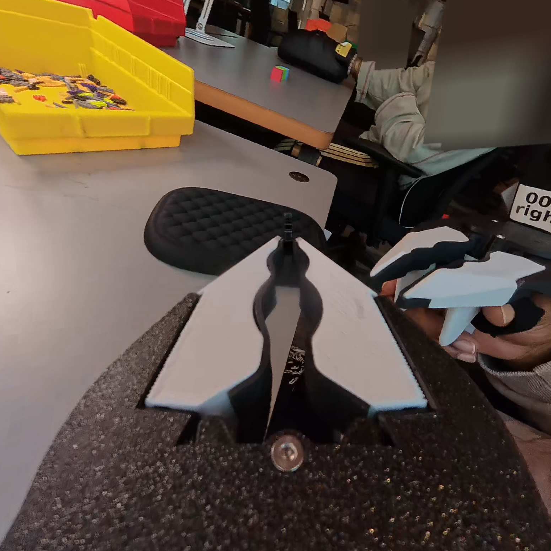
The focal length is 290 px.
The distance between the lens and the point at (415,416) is 6.1 centimetres.
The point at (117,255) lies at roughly 25.0 centimetres from the camera.
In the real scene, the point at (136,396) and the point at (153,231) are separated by 21.5 centimetres, point to point.
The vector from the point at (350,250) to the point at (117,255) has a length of 116.6 centimetres.
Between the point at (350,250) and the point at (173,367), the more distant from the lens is the point at (350,250).
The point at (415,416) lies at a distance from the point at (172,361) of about 5.9 centimetres.
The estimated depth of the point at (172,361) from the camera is 7.6 centimetres.
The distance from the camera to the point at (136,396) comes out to 6.8 centimetres.
